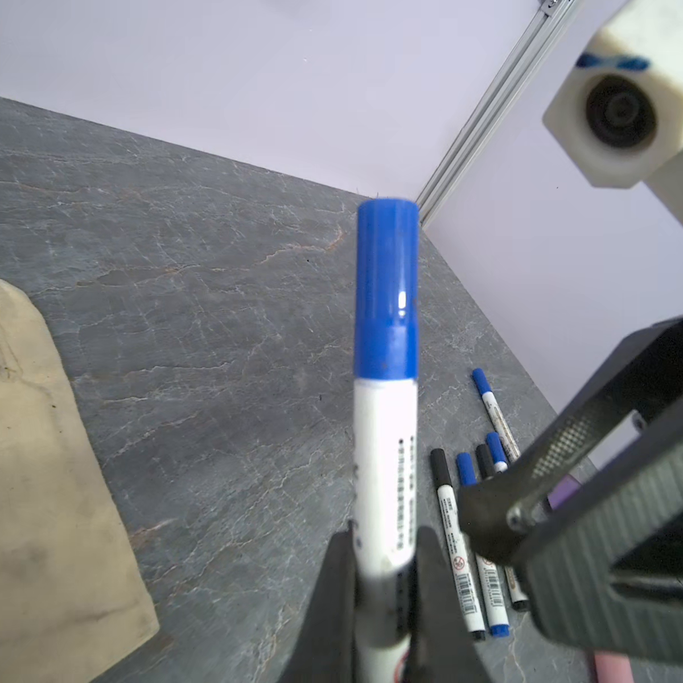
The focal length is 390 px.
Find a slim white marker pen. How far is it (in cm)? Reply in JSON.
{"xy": [387, 333], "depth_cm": 7.7}
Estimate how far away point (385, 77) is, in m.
0.55
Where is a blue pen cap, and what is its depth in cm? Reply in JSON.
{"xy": [493, 437], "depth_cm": 41.5}
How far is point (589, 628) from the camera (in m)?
0.07
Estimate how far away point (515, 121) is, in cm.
66.0
